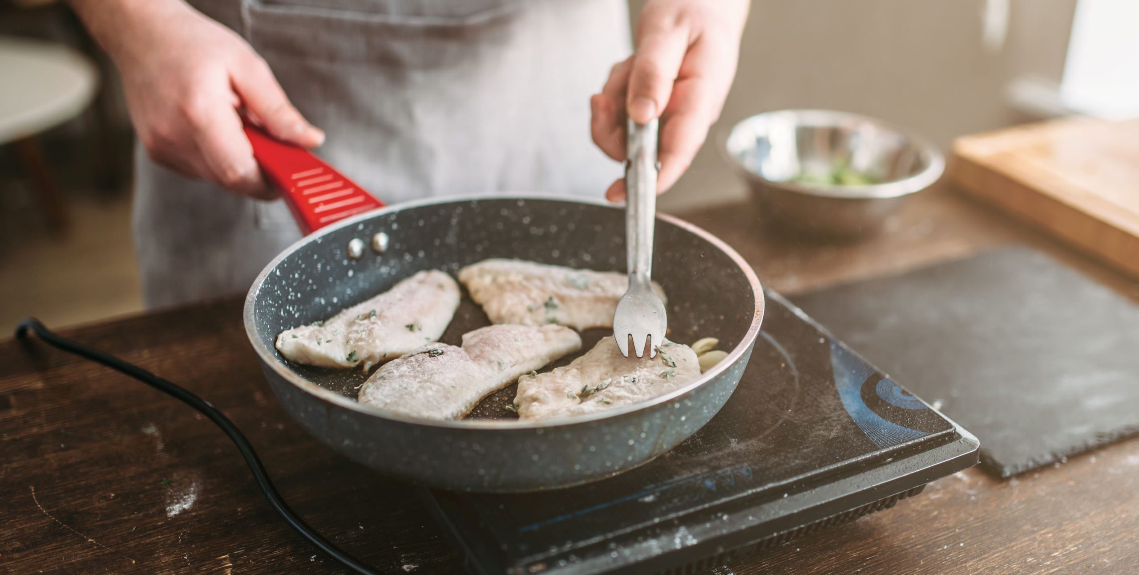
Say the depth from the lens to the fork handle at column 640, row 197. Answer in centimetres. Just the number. 52.4
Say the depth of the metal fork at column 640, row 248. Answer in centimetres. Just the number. 53.1
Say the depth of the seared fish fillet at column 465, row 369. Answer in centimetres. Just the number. 51.4
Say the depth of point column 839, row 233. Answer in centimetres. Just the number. 77.3
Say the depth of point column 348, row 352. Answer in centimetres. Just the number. 53.6
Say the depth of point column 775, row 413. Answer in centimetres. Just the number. 50.0
